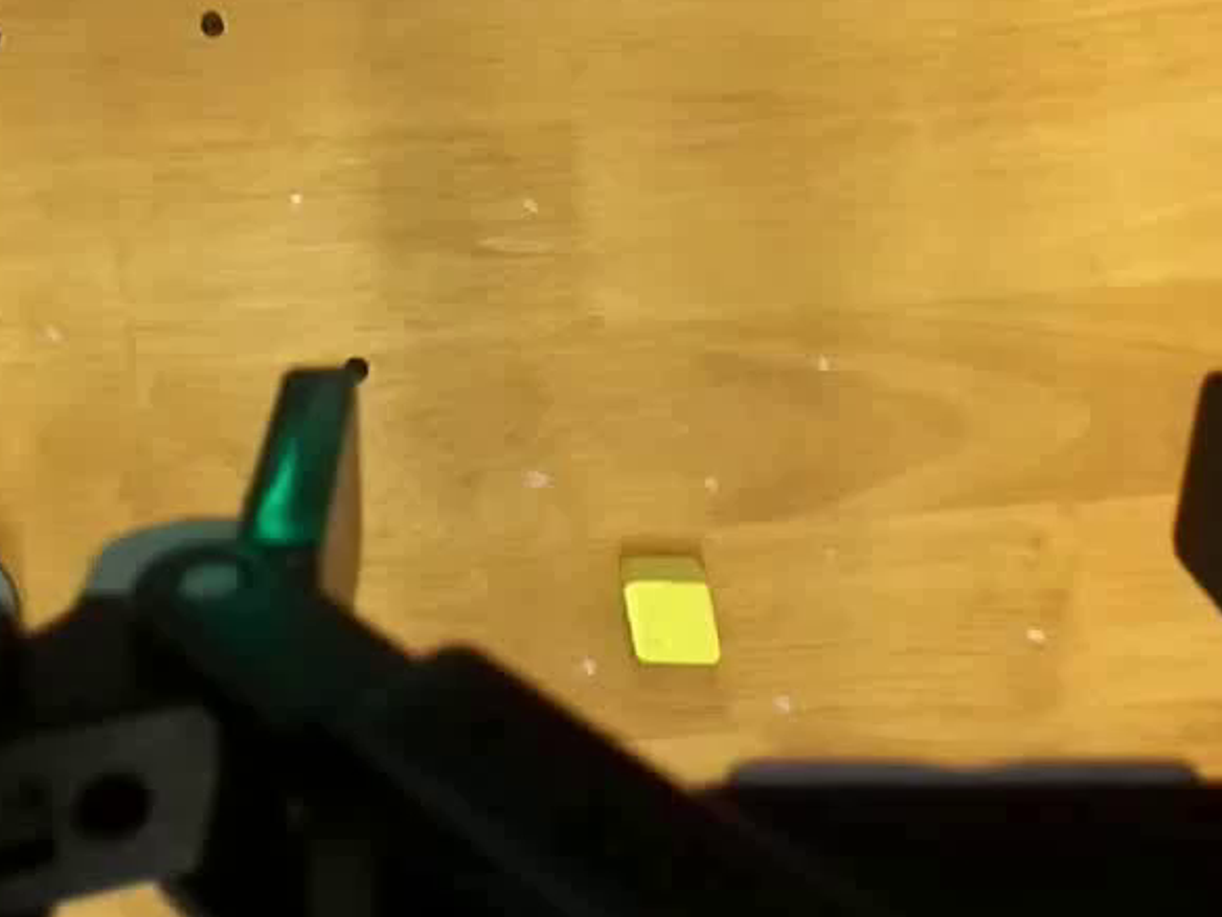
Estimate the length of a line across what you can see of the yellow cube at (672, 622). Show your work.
True size ≈ 4.0 cm
Endpoints: (660, 550), (679, 664)
Size in pixels = √((679 − 660)² + (664 − 550)²) = 116 px
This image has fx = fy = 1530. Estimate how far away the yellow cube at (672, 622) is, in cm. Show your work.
Depth = focal length × true size / size in pixels = 1530 × 4.0 / 116 = 52.8 cm
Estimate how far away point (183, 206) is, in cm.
55.0
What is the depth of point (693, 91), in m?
0.542
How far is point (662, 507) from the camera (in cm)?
55.4
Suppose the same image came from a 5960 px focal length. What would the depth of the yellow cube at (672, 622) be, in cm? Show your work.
Depth = focal length × true size / size in pixels = 5960 × 4.0 / 116 = 205.5 cm
